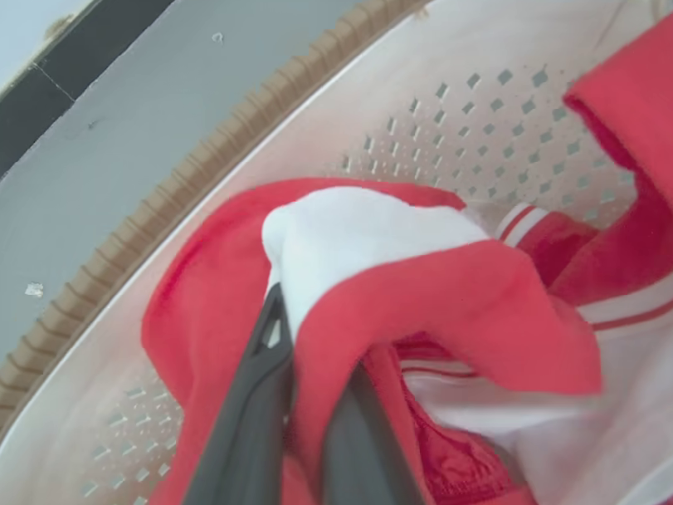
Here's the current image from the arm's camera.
> please estimate depth for the basket wall at (492, 106)
[m] Format: JSON
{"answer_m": 0.169}
> Camera distance of the surface at (158, 254), in m? Format: JSON
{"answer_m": 0.129}
> How far back from the lens is the surface at (135, 101), in m? Format: JSON
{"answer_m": 0.346}
> Determine whether the surface at (104, 269) or the surface at (163, 59) is closer to the camera. Format: JSON
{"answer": "surface at (104, 269)"}
> Checking: how far is the surface at (26, 164) from my camera right now, in m? Format: JSON
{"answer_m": 0.340}
> Taking 0.07 m as the threshold, is the surface at (480, 75) beyond it from the camera? Format: JSON
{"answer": true}
> Distance of the surface at (92, 169) from the lens, in m? Format: JSON
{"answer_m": 0.330}
> In the actual world, the surface at (480, 75) is how far from the basket wall at (492, 106), in m? Format: JSON
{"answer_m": 0.017}
